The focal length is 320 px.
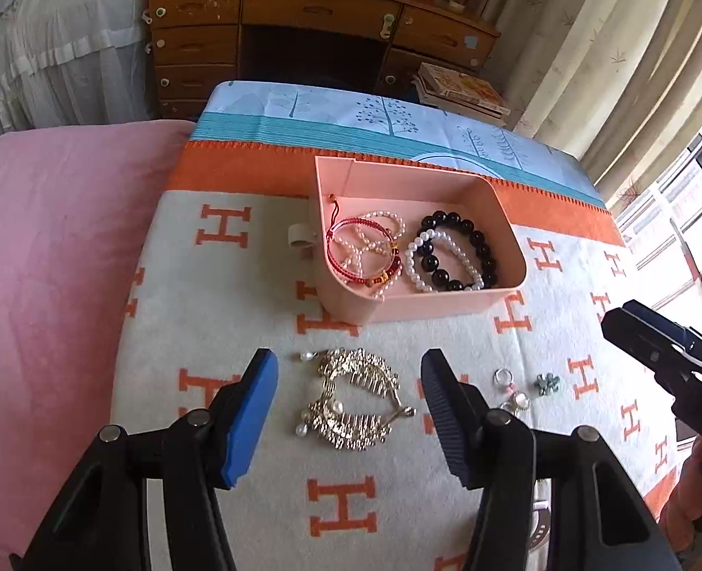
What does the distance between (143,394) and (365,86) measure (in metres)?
1.256

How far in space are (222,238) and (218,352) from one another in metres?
0.099

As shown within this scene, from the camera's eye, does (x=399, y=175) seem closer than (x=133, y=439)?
No

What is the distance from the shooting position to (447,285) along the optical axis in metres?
0.269

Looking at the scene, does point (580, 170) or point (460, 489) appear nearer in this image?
point (460, 489)

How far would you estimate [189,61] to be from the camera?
0.825 meters

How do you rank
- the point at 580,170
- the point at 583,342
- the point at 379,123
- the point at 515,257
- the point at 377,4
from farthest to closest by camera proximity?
the point at 377,4, the point at 580,170, the point at 379,123, the point at 583,342, the point at 515,257

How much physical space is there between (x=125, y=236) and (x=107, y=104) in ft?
3.103

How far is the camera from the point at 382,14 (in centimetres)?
72.4

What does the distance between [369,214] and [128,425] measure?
0.271m

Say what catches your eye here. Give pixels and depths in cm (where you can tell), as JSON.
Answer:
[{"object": "pink box", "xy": [401, 305], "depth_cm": 22.4}, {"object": "pink bed sheet", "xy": [35, 263]}, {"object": "red cord bracelet", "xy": [359, 252]}, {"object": "white pearl bracelet", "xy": [439, 261]}, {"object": "black bead bracelet", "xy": [473, 236]}]

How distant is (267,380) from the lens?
0.107 m

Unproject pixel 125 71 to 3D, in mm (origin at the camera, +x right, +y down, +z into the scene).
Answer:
(-832, -766, 752)

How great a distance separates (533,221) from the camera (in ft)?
1.170

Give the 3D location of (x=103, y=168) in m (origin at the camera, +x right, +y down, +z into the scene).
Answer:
(-0.432, -0.195, 0.405)

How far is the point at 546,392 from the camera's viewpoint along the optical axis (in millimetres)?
242

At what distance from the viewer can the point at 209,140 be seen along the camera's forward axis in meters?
0.304

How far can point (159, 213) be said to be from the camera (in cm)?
25.4
